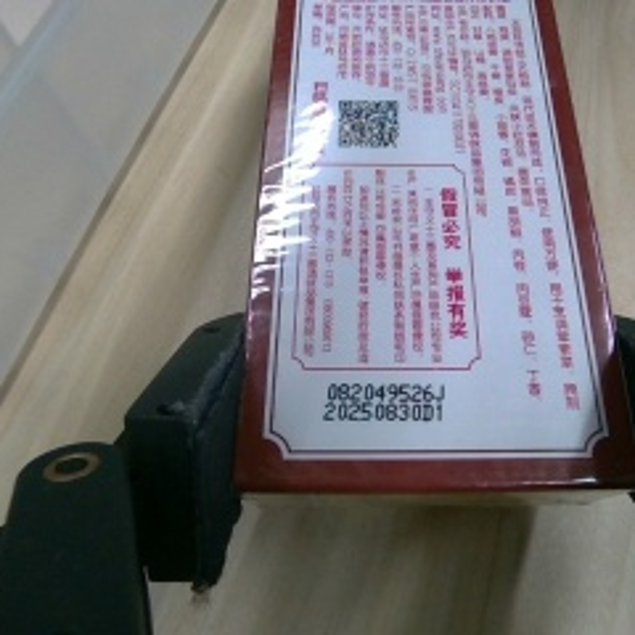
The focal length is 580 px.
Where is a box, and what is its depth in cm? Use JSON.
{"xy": [435, 387], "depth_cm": 7.6}
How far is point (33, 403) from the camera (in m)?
0.121
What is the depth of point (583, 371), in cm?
7.7
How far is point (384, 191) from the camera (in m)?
0.088
